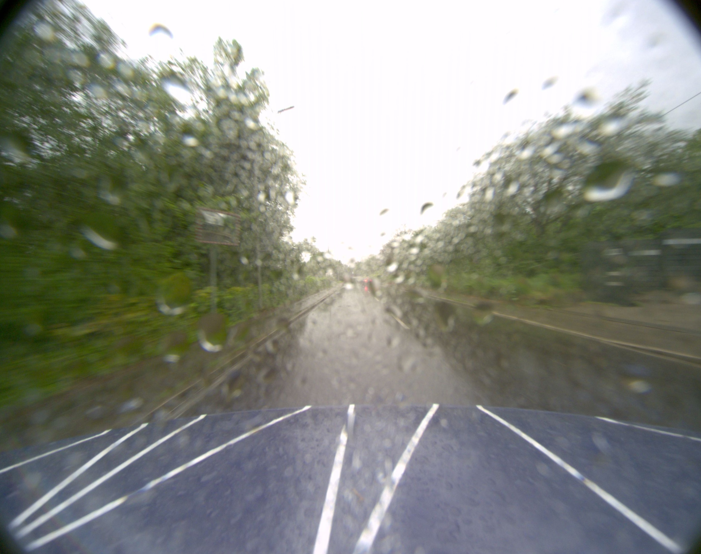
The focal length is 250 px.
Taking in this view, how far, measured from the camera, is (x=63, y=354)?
3720 mm

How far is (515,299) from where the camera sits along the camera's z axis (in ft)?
35.7

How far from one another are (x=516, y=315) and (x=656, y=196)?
853 cm

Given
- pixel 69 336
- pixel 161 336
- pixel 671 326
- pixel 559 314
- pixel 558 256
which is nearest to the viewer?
pixel 69 336

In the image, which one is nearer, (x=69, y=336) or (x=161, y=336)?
(x=69, y=336)

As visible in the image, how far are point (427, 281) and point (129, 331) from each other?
2451 cm

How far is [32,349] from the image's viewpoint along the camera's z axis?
3813 mm

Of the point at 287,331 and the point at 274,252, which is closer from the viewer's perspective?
the point at 287,331

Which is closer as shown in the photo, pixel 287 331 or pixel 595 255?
pixel 287 331

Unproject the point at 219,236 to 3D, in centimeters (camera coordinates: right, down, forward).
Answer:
(-361, -112, 688)

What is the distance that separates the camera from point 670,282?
935 cm

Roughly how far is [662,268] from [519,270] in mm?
4797

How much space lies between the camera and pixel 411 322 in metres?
9.11

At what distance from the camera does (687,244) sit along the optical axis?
9.24 metres

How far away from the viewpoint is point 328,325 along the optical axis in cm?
853

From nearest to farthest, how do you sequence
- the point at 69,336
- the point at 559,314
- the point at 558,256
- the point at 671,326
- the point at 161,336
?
the point at 69,336, the point at 161,336, the point at 671,326, the point at 559,314, the point at 558,256

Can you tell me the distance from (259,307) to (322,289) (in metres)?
19.7

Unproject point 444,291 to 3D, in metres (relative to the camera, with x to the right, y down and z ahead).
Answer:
(7.52, 1.15, 19.69)

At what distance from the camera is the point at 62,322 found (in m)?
4.25

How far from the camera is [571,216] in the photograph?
43.7ft

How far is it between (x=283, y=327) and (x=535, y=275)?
12783 mm

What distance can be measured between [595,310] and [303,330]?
10.4m

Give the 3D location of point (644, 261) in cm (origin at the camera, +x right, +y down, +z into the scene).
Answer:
(1125, -60, 941)
